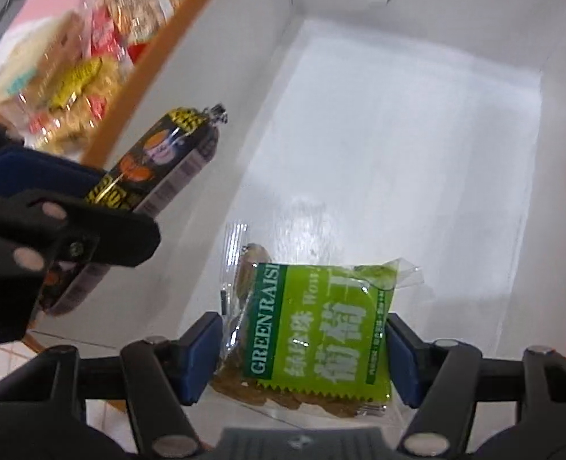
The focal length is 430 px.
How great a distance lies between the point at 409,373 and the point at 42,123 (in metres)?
0.339

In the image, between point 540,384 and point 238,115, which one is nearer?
point 540,384

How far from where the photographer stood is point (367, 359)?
0.418 ft

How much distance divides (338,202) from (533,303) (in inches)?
5.32

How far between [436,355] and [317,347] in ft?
0.146

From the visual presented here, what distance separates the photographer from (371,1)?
0.912 feet

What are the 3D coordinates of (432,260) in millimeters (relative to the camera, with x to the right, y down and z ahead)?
(89, 18, 245)

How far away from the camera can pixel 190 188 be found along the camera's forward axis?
28.3cm

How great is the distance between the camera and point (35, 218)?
0.089 metres

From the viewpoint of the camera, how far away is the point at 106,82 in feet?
1.027

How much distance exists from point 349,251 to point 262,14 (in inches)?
6.90

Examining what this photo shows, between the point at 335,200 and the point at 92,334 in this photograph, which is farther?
the point at 335,200

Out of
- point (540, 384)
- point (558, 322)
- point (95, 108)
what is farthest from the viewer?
point (95, 108)

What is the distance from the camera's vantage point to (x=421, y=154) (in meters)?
0.268

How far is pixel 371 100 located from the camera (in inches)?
11.34

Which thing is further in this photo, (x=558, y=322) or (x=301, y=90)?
(x=301, y=90)

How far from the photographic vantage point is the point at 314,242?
26.4 cm

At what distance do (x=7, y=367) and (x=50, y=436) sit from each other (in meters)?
0.297

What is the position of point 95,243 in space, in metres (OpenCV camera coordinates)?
(-0.055, 0.004, 0.116)

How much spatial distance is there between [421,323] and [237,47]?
20.8cm

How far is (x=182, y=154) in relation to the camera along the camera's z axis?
14.1 centimetres

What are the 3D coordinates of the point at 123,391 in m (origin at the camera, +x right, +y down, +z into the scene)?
(-0.035, 0.035, 0.084)

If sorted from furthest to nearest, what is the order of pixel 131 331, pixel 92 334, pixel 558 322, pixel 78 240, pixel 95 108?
pixel 95 108 > pixel 131 331 > pixel 92 334 > pixel 558 322 > pixel 78 240
